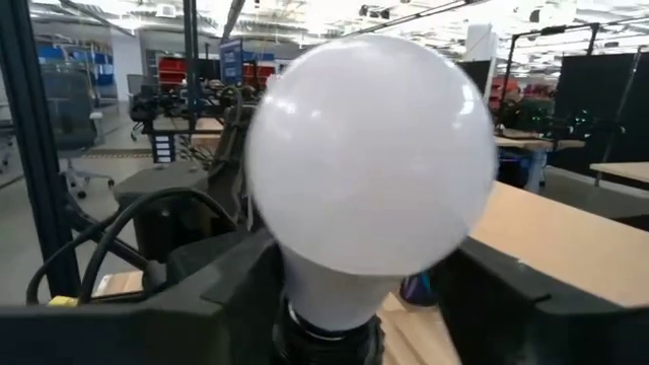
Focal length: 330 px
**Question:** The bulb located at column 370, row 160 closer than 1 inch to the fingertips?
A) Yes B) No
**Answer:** B

